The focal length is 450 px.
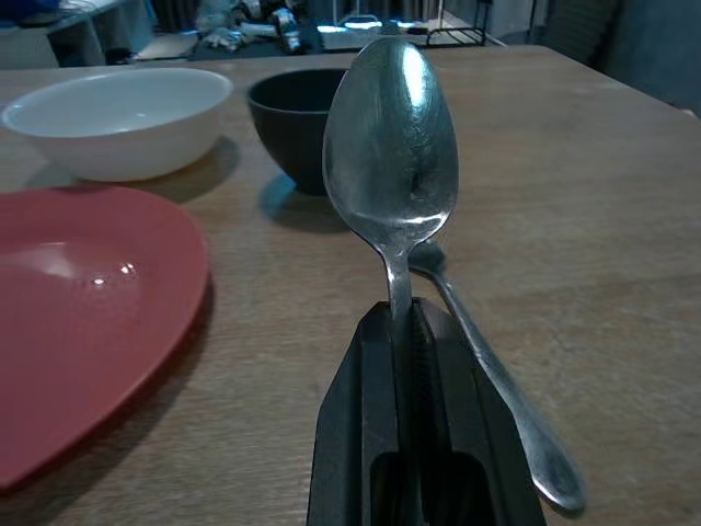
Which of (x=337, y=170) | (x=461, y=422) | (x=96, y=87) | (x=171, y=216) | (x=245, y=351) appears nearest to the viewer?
(x=461, y=422)

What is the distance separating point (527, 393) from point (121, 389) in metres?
0.152

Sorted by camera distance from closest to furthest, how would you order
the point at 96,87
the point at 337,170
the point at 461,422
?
1. the point at 461,422
2. the point at 337,170
3. the point at 96,87

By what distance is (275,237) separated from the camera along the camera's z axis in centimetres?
26.4

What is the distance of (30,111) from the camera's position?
320 millimetres

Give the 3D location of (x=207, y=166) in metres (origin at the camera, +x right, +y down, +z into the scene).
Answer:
(-0.110, -0.071, 0.346)

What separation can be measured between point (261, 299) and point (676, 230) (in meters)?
0.239

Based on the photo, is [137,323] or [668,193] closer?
[137,323]

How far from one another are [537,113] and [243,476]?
41.8 cm

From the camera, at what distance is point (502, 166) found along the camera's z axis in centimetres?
33.8

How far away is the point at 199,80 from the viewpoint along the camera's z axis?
380 millimetres

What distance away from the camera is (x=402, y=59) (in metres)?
0.135

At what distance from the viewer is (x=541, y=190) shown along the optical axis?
0.305 metres

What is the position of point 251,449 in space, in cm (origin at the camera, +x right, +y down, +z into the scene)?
(-3.4, 6.6, 15.5)

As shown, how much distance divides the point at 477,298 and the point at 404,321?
0.127m

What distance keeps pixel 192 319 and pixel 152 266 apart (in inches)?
2.16

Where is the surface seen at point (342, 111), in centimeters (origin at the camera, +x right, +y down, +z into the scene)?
(-0.2, -4.4, 13.5)

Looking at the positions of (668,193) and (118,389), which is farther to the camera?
(668,193)

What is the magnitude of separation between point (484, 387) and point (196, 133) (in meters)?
0.284

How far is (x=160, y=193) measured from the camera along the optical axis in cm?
31.5

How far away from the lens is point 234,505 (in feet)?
0.457

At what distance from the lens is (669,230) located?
0.853ft
